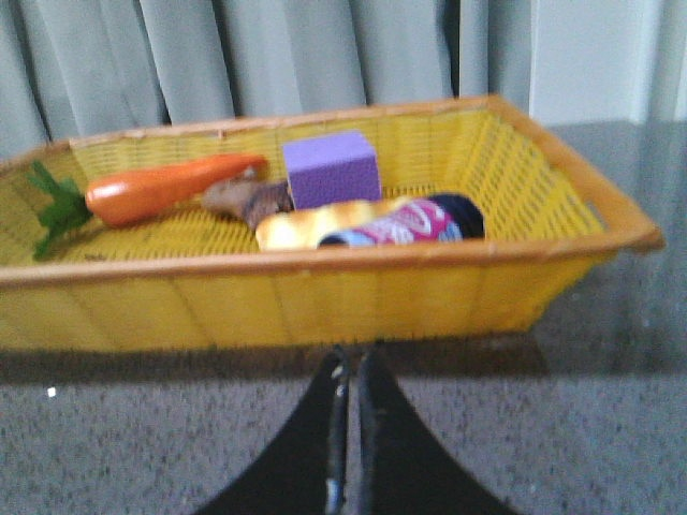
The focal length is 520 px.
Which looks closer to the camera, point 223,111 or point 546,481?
point 546,481

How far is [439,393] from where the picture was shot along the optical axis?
8.92 inches

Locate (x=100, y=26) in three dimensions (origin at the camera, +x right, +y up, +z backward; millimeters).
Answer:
(-269, 239, -577)

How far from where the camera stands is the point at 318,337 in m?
0.24

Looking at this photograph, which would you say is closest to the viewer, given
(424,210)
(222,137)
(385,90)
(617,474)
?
(617,474)

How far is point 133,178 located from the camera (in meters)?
0.41

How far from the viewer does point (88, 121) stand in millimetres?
634

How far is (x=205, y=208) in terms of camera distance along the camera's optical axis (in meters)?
0.41

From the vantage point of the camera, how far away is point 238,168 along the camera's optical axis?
0.43 metres

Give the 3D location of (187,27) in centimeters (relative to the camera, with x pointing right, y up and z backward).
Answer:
(-17.7, 24.2, -58.5)

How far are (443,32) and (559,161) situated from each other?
0.39m

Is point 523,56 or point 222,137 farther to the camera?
point 523,56

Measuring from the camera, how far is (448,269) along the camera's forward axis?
0.20 meters

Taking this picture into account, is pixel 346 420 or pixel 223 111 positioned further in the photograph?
pixel 223 111

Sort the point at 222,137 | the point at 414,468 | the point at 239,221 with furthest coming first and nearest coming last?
the point at 222,137 > the point at 239,221 > the point at 414,468

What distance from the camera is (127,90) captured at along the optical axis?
1.992 ft

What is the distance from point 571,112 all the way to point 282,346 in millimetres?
503

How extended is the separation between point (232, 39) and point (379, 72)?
0.580ft

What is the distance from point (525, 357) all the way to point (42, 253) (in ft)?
1.09

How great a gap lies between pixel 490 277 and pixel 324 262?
63 millimetres

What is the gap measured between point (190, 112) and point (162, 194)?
0.25 meters

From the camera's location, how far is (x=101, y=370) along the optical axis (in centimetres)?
26.4

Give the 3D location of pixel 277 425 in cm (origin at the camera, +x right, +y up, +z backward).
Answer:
(-2.9, -7.5, -22.0)
